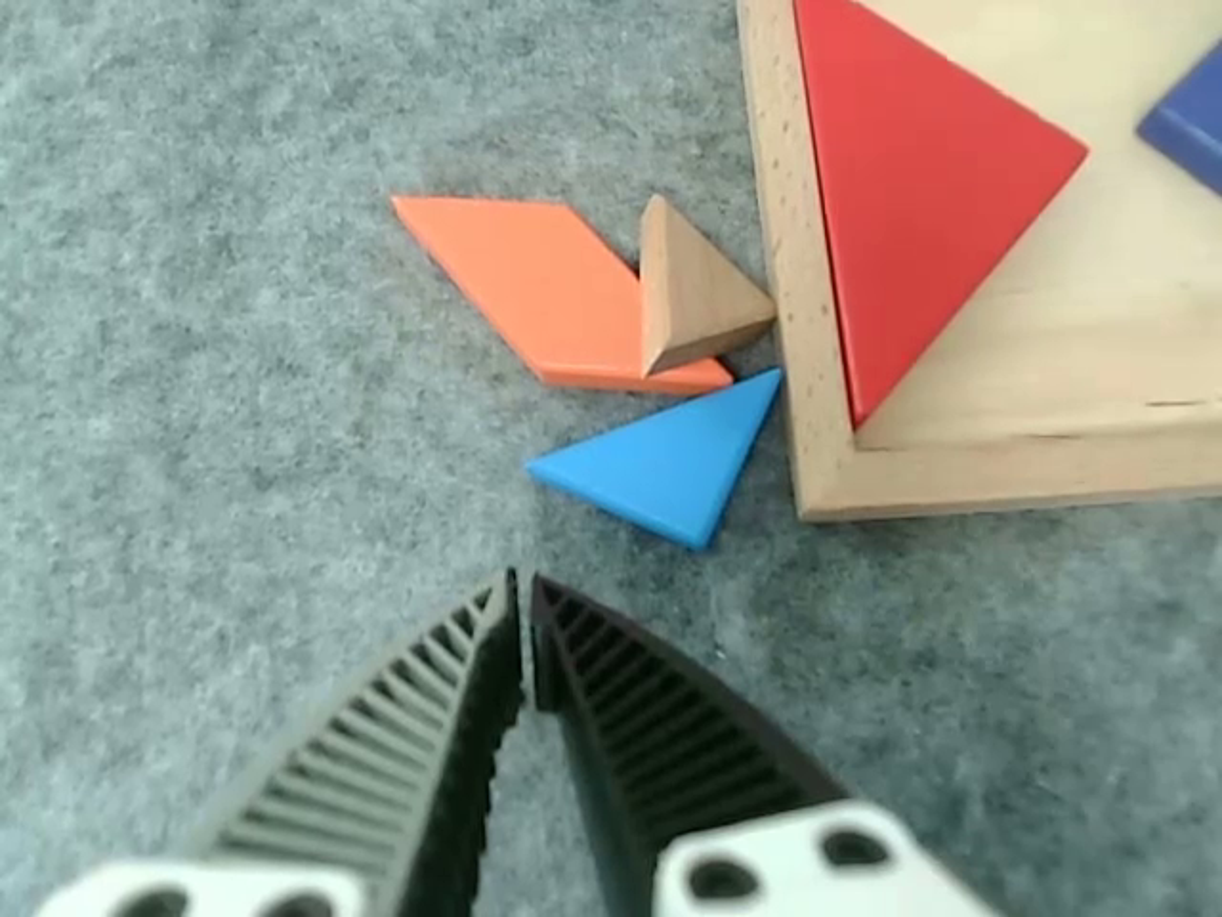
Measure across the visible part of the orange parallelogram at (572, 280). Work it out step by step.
Physical span ≈ 2.6 cm
Edge pixels: (507, 343), (609, 245)
Span in the image = sqrt((609 - 507)^2 + (343 - 245)^2) = 141 px
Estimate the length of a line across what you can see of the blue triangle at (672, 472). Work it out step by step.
Physical span ≈ 2.5 cm
Edge pixels: (651, 415), (701, 549)
Span in the image = sqrt((701 - 651)^2 + (549 - 415)^2) = 143 px
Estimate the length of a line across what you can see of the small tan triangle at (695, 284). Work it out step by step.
Physical span ≈ 2.1 cm
Edge pixels: (640, 285), (755, 283)
Span in the image = sqrt((755 - 640)^2 + (285 - 283)^2) = 115 px
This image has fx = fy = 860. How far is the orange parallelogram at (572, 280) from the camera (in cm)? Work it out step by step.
Depth = focal length * physical span / span in the image = 860 * 2.6 / 141 = 15.9 cm
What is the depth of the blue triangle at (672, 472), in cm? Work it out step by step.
Depth = focal length * physical span / span in the image = 860 * 2.5 / 143 = 15.0 cm
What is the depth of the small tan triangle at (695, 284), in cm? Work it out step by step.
Depth = focal length * physical span / span in the image = 860 * 2.1 / 115 = 15.7 cm
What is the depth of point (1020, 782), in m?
0.139
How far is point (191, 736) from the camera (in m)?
0.152
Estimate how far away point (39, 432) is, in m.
0.170
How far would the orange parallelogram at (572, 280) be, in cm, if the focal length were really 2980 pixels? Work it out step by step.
Depth = focal length * physical span / span in the image = 2980 * 2.6 / 141 = 55.0 cm
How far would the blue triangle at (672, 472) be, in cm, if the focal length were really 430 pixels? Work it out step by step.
Depth = focal length * physical span / span in the image = 430 * 2.5 / 143 = 7.5 cm
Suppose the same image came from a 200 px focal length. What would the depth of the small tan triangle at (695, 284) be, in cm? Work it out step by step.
Depth = focal length * physical span / span in the image = 200 * 2.1 / 115 = 3.7 cm
